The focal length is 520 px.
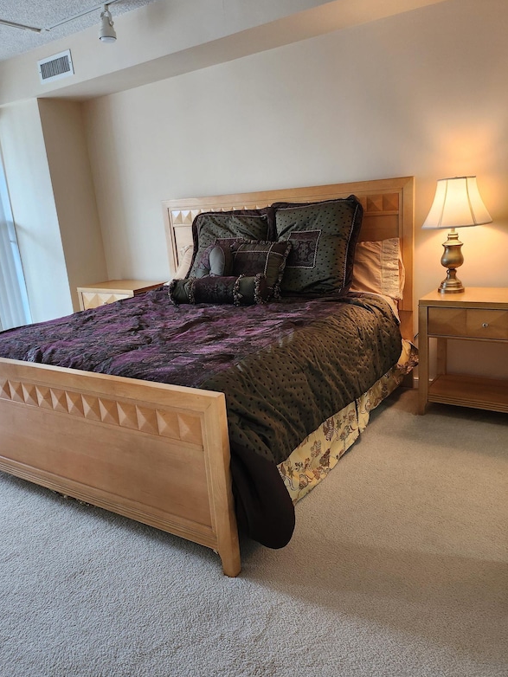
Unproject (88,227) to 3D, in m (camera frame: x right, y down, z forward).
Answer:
(-1.45, -0.98, 4.51)

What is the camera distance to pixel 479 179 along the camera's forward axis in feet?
9.20

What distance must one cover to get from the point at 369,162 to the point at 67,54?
90.9 inches

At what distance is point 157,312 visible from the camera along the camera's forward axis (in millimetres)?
2919

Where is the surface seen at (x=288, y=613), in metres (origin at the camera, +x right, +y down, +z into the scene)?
(0.10, 0.83, 1.57)

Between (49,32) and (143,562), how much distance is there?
3478mm

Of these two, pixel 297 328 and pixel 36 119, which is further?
pixel 36 119

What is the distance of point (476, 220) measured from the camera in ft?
8.39

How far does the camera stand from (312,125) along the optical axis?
3.25m

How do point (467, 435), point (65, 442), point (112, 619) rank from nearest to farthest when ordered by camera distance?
point (112, 619) → point (65, 442) → point (467, 435)

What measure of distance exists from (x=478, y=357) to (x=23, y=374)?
239 centimetres

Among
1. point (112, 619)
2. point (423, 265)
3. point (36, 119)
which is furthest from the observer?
point (36, 119)

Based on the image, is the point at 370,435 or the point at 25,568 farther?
the point at 370,435

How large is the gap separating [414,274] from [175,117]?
2.16 metres

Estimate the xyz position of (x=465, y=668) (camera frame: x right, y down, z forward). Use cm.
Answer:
(54, 84, 134)

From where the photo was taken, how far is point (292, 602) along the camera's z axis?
1616 millimetres

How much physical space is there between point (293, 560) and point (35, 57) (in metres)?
3.95

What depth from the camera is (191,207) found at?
3.87m

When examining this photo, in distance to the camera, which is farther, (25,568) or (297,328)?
(297,328)

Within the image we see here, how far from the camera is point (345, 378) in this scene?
2316 millimetres

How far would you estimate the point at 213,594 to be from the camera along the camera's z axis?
5.47ft

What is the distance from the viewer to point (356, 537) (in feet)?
6.21

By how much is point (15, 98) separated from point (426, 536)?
4.24 metres
